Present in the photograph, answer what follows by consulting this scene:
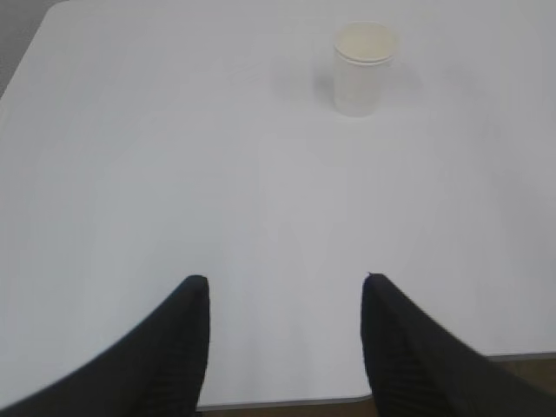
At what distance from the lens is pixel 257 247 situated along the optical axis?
0.382 meters

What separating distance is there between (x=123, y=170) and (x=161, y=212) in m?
0.071

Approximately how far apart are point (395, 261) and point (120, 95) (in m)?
0.371

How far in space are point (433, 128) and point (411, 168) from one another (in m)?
0.076

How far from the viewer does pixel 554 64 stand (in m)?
0.563

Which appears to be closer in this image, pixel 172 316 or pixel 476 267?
pixel 172 316

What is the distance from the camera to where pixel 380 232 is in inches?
15.45

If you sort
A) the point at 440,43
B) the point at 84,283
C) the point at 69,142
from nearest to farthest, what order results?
the point at 84,283 < the point at 69,142 < the point at 440,43

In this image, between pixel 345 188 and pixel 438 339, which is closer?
pixel 438 339

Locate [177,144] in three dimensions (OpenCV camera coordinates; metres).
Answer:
(-0.109, -0.054, 0.463)

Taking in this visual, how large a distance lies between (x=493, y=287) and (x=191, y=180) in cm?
29.1

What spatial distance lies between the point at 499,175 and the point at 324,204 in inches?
7.24

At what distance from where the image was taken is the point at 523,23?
626 mm

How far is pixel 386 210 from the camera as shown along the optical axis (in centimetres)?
40.8

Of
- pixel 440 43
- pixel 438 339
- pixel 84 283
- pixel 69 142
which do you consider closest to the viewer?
pixel 438 339

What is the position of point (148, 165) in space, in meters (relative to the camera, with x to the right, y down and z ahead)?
(-0.134, -0.030, 0.444)

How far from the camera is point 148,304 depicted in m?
0.349

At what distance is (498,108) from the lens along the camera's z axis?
0.509 metres

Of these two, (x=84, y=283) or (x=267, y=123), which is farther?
(x=267, y=123)

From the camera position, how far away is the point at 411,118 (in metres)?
0.497

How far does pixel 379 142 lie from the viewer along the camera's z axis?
47.1 centimetres

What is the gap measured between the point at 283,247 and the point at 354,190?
0.096 metres

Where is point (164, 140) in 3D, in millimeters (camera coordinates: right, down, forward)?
(-124, -59, 467)
